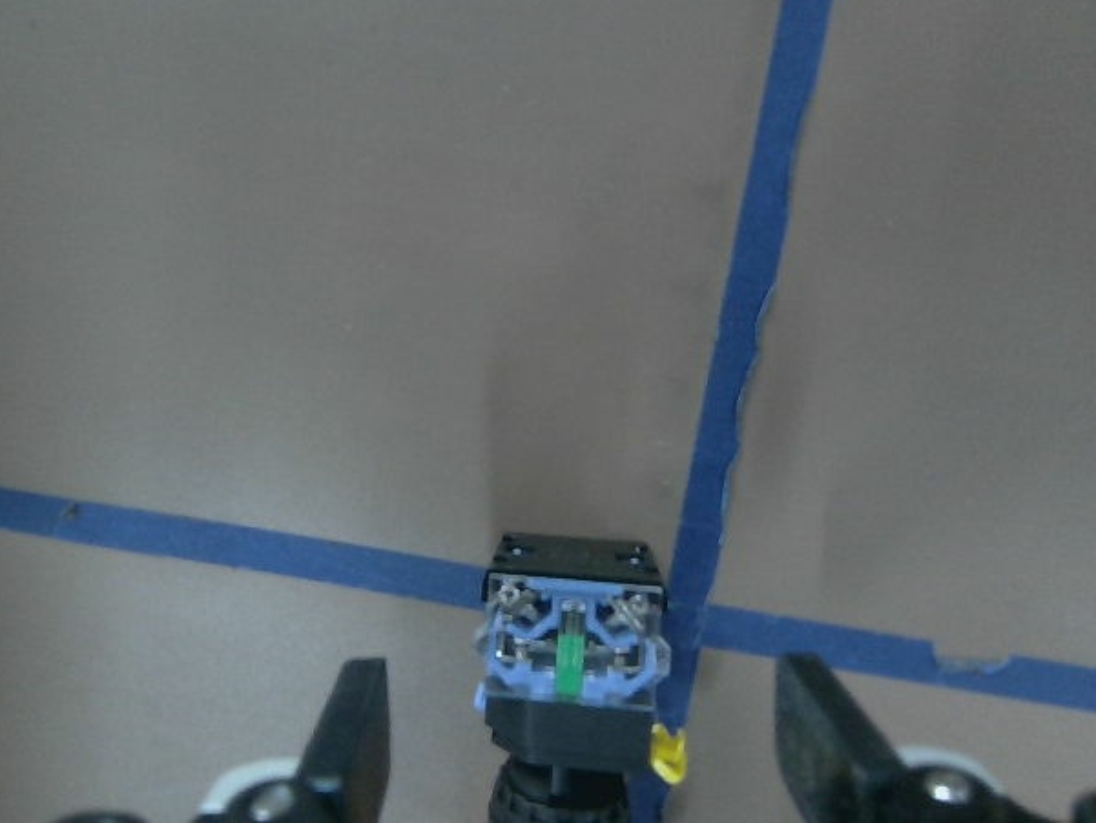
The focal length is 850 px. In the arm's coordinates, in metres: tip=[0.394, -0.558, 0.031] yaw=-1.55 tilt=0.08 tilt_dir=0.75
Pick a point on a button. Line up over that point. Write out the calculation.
Button: at (571, 652)
Where the gripper would land: (579, 693)
Gap right in the image ≈ -0.001 m
Gap up in the image ≈ 0.008 m
Image right, in the arm's axes = (cos(yaw), sin(yaw)) = (cos(-1.55), sin(-1.55)) = (0.021, -1.000)
Image up, in the arm's axes = (-sin(yaw), cos(yaw)) = (1.000, 0.021)
Move = gap right · image right + gap up · image up = -0.001 · (0.021, -1.000) + 0.008 · (1.000, 0.021) = (0.008, 0.001) m
New position = tip + move = (0.394, -0.558) + (0.008, 0.001) = (0.402, -0.557) m
Length of the move = √(0.008² + 0.001²) = 0.008 m
Lined up before moving (within 0.02 m)? 0.008 < 0.02, so yes
